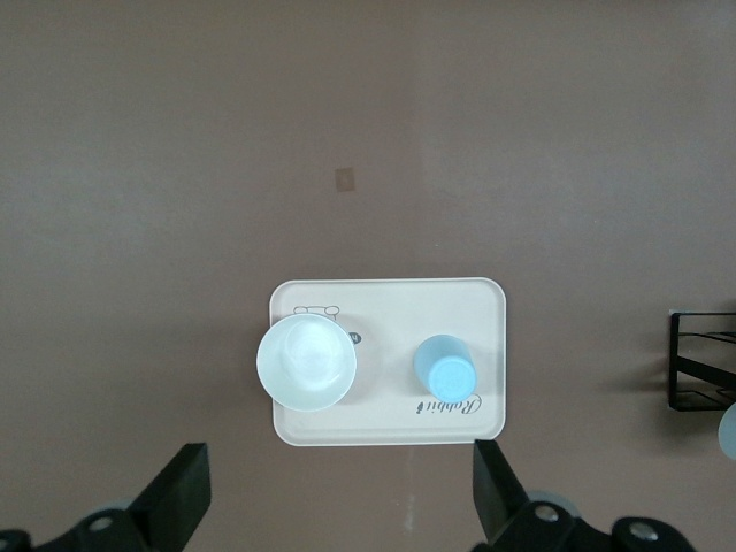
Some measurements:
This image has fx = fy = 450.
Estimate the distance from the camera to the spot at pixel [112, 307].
0.589 m
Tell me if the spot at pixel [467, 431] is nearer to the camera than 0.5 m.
No
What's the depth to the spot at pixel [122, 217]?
0.581 m
